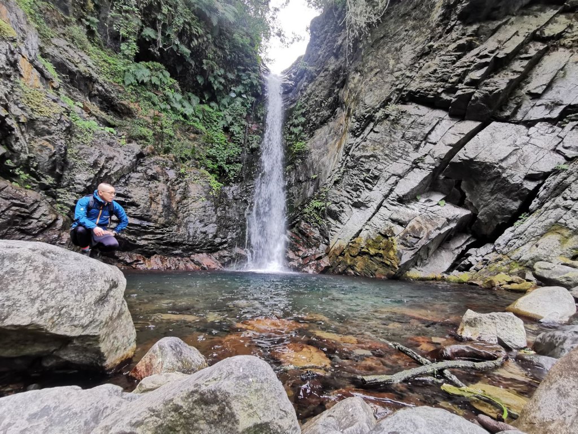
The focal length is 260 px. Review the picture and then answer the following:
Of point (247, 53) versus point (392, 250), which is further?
point (247, 53)

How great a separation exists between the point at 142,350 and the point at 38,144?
26.7 feet

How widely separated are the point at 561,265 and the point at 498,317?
5.60 meters

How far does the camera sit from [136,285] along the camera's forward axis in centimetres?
651

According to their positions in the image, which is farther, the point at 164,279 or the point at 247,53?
the point at 247,53

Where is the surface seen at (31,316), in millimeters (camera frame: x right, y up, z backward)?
(-1962, -756, -1957)

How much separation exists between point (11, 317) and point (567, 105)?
14.4m

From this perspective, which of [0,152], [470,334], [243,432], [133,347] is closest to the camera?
[243,432]

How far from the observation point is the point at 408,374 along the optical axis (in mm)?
2574

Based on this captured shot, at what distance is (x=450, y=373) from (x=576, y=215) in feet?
28.6

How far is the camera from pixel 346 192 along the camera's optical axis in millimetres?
11781

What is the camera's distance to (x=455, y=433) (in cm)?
149

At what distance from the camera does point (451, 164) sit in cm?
1018

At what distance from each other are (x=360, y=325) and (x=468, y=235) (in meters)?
8.75

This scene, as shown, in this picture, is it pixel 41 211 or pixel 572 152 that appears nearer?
pixel 41 211

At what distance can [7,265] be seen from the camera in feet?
6.48

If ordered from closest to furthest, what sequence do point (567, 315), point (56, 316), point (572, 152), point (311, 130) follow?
point (56, 316) → point (567, 315) → point (572, 152) → point (311, 130)

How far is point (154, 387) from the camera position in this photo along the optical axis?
202 cm

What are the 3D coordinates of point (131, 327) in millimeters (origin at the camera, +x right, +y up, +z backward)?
(-1737, -1215, -2822)

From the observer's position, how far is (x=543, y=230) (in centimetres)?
816

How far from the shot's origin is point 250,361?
151cm

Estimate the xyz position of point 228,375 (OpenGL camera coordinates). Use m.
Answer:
(-0.33, -0.86, -1.40)

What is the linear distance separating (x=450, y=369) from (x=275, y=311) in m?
2.86
